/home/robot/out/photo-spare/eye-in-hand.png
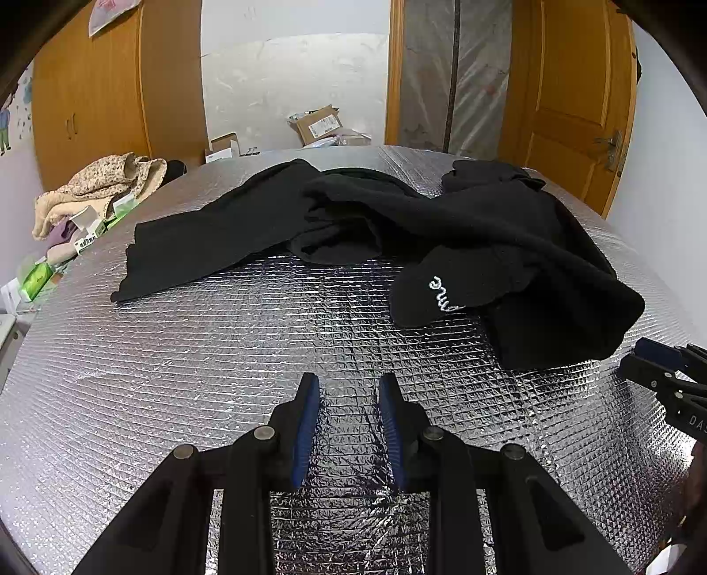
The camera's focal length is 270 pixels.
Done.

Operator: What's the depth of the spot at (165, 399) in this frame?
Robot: About 4.5 inches
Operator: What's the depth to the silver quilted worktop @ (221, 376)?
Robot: About 5.0 inches
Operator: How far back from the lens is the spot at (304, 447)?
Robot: About 3.1 inches
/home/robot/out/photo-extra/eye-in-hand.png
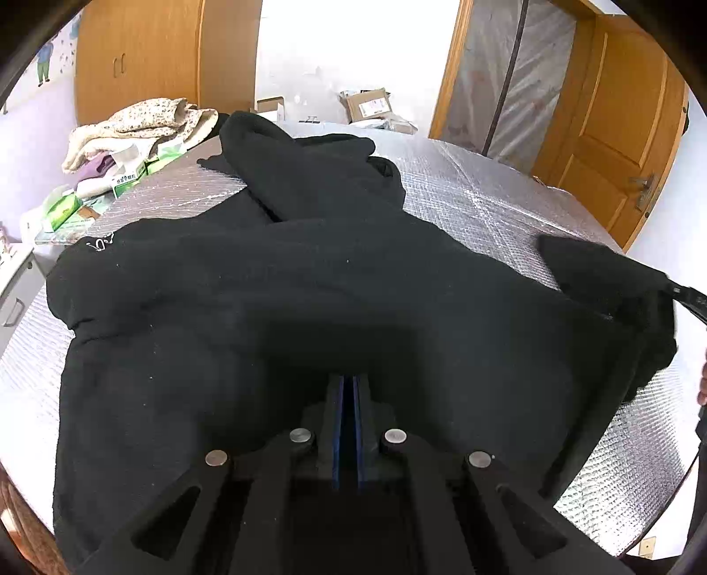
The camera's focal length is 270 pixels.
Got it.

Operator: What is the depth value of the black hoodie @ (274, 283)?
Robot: About 5.8 inches
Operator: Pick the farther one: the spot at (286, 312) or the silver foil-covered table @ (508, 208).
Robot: The silver foil-covered table @ (508, 208)
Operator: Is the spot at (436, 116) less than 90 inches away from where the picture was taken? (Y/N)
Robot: Y
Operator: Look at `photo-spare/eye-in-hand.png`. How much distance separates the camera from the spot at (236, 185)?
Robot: About 12.9 inches
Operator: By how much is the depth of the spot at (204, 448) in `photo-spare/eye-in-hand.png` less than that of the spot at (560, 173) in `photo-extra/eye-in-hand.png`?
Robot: 38.3 inches
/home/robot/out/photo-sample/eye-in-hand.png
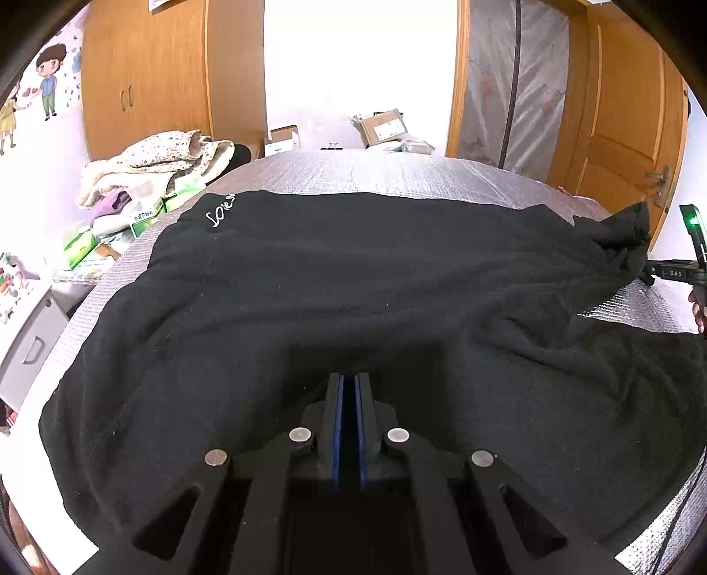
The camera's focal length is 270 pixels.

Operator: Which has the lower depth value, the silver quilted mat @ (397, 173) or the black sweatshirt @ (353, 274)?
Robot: The black sweatshirt
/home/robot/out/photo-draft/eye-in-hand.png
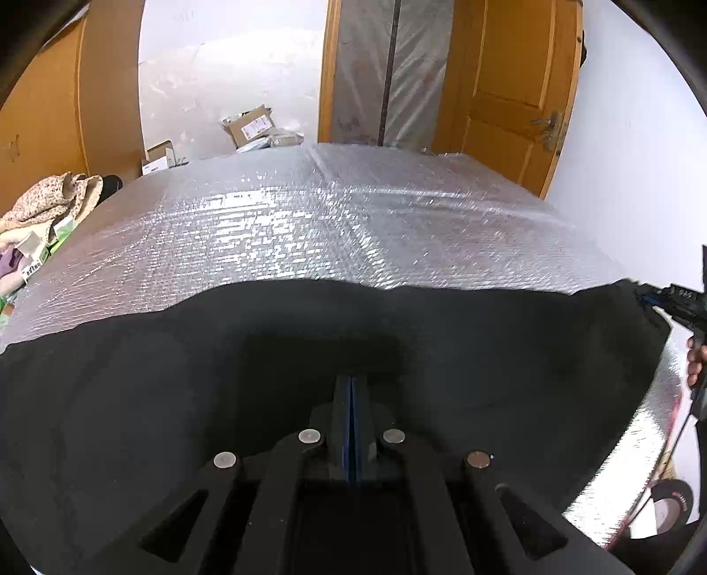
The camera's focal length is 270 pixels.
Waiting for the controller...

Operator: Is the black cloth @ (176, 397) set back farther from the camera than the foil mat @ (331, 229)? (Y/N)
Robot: N
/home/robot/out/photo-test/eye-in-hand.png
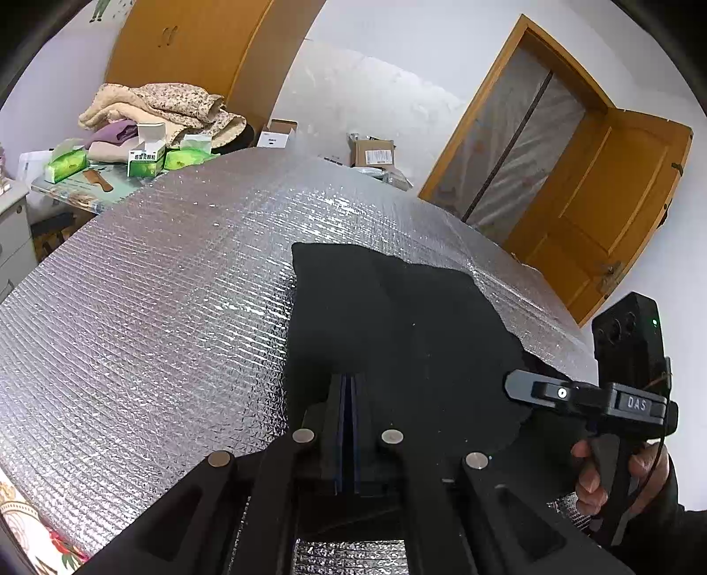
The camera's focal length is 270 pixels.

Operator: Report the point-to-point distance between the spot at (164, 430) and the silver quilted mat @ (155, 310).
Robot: About 3.1 inches
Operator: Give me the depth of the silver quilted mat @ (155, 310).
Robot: About 5.5 inches
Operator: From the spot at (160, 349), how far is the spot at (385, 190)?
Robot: About 21.2 inches
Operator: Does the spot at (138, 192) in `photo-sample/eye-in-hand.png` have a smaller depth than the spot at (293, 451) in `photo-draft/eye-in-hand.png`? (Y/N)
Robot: N
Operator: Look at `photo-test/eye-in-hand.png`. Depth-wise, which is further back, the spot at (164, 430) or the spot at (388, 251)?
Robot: The spot at (388, 251)
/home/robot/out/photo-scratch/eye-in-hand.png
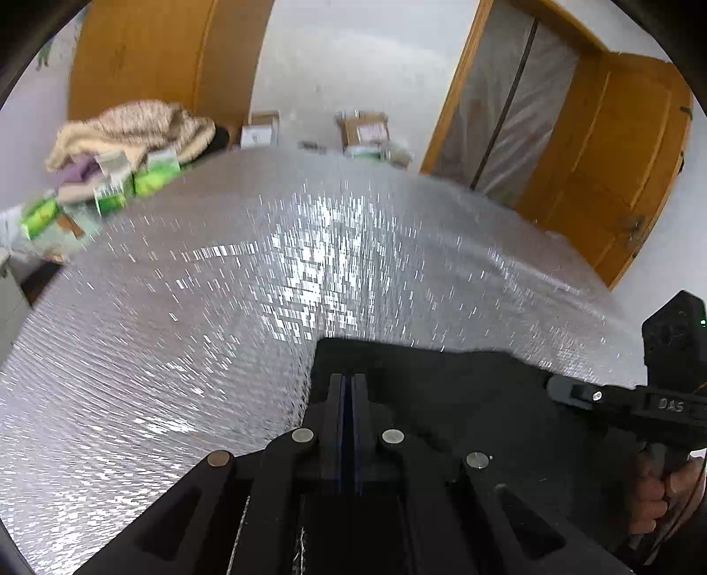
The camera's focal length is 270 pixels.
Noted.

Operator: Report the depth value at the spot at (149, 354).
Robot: About 5.0 inches
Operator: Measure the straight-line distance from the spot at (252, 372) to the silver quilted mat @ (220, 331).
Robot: About 1.4 inches
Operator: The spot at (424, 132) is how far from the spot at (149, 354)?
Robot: About 56.8 inches
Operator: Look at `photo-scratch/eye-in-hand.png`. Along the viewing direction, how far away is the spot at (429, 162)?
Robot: About 48.4 inches
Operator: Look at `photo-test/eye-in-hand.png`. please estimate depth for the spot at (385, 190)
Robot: About 21.5 inches
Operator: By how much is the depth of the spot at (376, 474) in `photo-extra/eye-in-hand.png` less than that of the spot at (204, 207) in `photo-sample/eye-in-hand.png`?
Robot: 6.4 inches
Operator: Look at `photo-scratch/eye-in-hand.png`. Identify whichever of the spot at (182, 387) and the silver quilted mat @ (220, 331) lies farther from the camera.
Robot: The silver quilted mat @ (220, 331)
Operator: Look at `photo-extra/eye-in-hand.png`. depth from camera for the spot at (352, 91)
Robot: About 40.2 inches
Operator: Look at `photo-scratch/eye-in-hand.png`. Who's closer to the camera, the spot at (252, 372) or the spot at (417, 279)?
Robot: The spot at (252, 372)
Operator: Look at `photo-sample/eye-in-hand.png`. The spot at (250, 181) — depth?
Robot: About 14.1 inches
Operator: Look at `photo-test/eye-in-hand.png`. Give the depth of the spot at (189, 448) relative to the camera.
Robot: About 3.9 inches
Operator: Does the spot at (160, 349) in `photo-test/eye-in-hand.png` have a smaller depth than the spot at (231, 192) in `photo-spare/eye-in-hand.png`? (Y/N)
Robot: Y
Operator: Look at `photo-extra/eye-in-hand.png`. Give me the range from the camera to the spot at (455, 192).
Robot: About 12.0 inches
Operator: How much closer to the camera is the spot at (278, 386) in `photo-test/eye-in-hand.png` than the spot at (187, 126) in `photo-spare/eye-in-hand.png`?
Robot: 28.6 inches
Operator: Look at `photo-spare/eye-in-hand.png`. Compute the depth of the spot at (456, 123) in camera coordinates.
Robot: About 52.2 inches
